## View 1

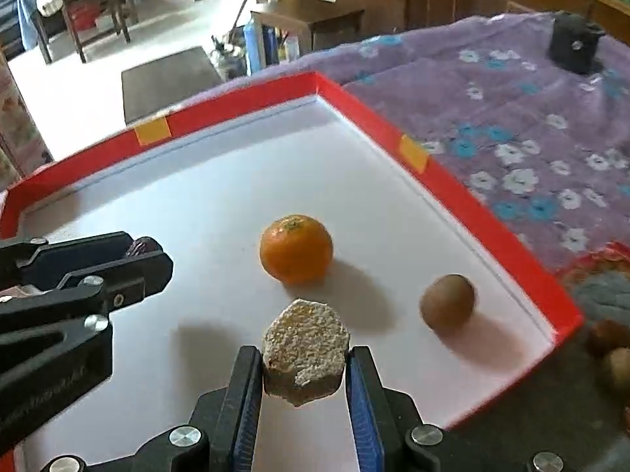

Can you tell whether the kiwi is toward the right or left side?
right
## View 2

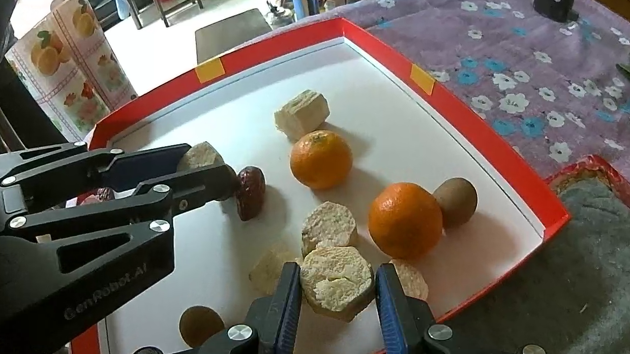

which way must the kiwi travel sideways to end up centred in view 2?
right
